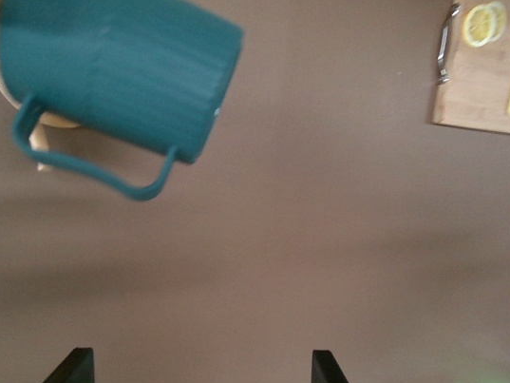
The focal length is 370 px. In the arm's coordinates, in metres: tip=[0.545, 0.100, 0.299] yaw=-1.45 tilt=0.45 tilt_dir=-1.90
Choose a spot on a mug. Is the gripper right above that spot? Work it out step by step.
Mug: pixel (126, 60)
Spot straight below the gripper: (116, 205)
Gap right in the image ≈ -0.016 m (measured in the arm's xy plane; from this camera angle, the point appears right of the landing spot)
Gap up in the image ≈ 0.127 m
Image right, in the arm's axes = (cos(yaw), sin(yaw)) = (cos(-1.45), sin(-1.45)) = (0.121, -0.993)
Image up, in the arm's axes = (-sin(yaw), cos(yaw)) = (0.993, 0.121)
Move = gap right × image right + gap up × image up = -0.016 × (0.121, -0.993) + 0.127 × (0.993, 0.121) = (0.124, 0.031) m
Goal = tip + move = (0.545, 0.100) + (0.124, 0.031) = (0.669, 0.131) m
Length of the move = √(0.124² + 0.031²) = 0.128 m
Lined up (within 0.02 m)? 0.128 ≥ 0.02, so no
